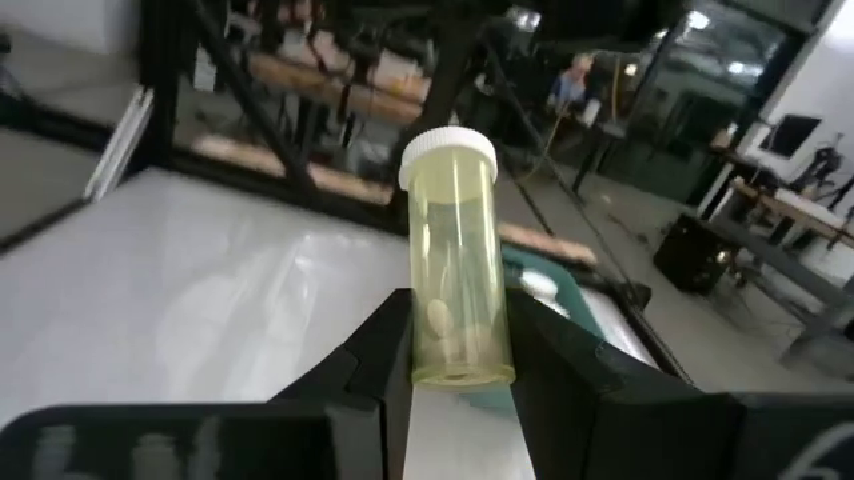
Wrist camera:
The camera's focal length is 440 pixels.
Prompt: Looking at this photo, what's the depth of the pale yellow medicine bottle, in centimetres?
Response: 9.5 cm, roughly.

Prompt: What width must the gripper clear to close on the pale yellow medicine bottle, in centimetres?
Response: My estimate is 2.1 cm.

